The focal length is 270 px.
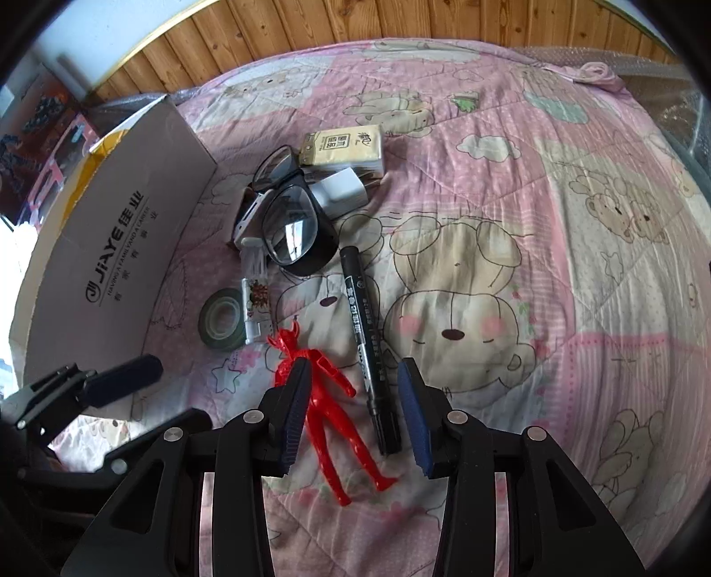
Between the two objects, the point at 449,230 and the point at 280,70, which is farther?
the point at 280,70

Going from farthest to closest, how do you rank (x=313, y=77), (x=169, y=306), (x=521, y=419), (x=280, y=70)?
1. (x=280, y=70)
2. (x=313, y=77)
3. (x=169, y=306)
4. (x=521, y=419)

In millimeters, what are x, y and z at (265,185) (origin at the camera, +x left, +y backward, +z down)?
(74, -214, -93)

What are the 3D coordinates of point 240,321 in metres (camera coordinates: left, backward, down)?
(0.080, -0.185, 0.020)

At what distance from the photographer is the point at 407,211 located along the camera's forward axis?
20.1 centimetres

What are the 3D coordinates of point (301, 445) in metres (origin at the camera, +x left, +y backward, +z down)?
(0.031, -0.151, 0.095)

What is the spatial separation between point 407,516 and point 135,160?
1.123 feet

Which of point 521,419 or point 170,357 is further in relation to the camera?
point 170,357

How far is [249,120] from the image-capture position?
1.029 ft

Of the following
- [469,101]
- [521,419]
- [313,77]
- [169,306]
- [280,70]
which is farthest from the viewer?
[280,70]

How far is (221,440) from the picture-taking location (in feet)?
0.213

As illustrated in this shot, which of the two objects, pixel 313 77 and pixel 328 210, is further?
pixel 313 77

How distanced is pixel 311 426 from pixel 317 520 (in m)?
0.068

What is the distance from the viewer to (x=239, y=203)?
211 millimetres

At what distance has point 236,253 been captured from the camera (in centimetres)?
21.9

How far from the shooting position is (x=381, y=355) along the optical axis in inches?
6.19

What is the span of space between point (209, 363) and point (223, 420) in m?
0.045

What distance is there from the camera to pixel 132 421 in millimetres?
178

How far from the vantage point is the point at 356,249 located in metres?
0.187

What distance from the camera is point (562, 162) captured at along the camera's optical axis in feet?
0.635

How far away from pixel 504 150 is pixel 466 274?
0.489ft

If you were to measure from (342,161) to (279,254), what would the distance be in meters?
0.091

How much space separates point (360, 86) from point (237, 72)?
343 mm
